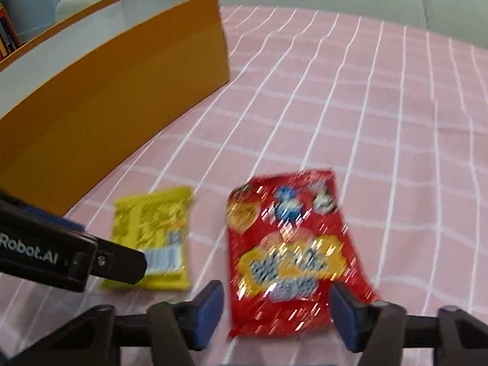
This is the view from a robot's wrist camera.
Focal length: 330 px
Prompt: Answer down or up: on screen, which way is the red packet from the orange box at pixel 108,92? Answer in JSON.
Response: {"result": "down"}

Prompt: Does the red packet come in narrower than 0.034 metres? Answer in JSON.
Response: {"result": false}

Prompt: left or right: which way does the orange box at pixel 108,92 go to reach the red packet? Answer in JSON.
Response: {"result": "right"}

